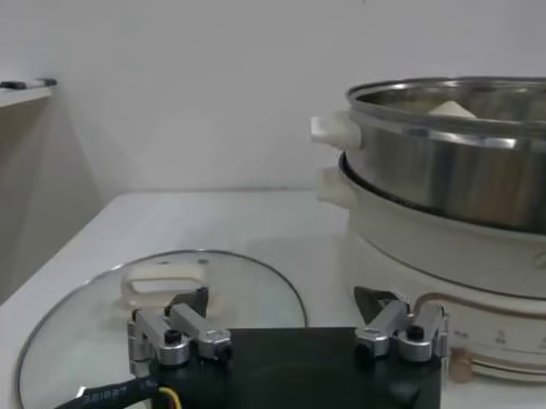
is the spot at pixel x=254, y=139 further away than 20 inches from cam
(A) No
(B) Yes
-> B
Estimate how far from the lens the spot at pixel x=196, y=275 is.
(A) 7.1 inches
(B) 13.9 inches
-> B
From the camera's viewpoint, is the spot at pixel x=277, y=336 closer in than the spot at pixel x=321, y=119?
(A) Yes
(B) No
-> A
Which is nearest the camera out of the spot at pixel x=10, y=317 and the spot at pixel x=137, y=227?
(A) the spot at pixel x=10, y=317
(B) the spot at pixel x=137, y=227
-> A
